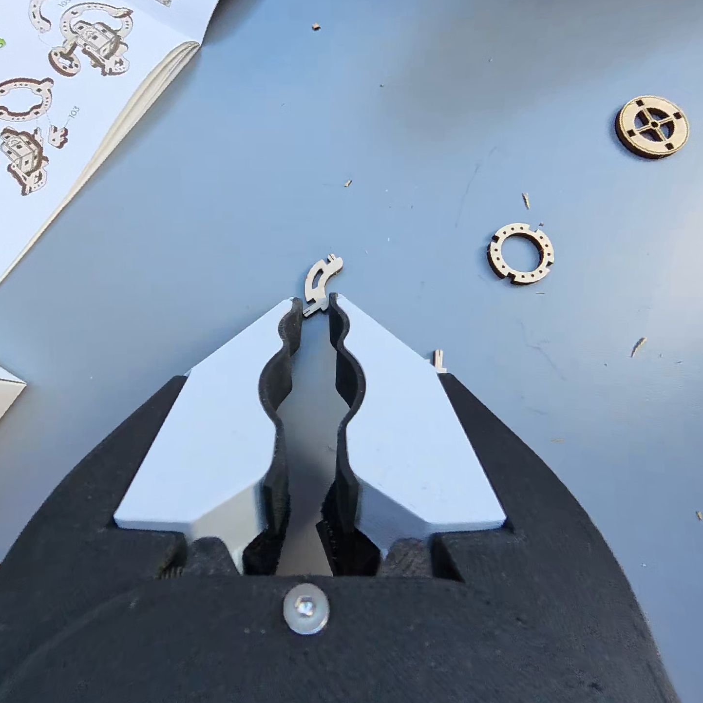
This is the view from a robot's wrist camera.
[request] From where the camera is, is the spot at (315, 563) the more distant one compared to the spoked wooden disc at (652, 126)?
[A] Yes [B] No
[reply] B
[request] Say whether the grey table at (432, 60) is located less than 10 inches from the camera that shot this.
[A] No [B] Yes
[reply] B
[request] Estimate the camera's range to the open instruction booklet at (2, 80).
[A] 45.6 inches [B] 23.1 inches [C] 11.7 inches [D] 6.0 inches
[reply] D
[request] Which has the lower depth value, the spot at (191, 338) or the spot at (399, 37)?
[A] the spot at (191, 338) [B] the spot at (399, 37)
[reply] A
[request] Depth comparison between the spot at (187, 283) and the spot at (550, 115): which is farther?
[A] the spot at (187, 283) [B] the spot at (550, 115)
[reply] B
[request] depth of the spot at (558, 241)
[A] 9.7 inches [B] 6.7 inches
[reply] B
